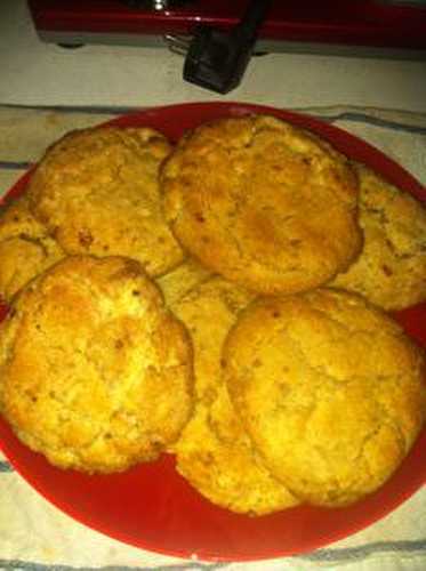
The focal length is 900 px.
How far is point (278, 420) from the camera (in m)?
0.396
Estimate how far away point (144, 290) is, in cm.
41.0
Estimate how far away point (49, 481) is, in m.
0.409
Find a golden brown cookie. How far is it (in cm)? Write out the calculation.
Location: (216, 415)
Edge pixels: (200, 287), (236, 511)
Span in pixels = sqrt((236 - 200)**2 + (511 - 287)**2) = 227 px
Physical span ~ 10.5 cm
Distance = focal length * physical span / span in pixels = 900 * 10.5 / 227 = 41.6 cm
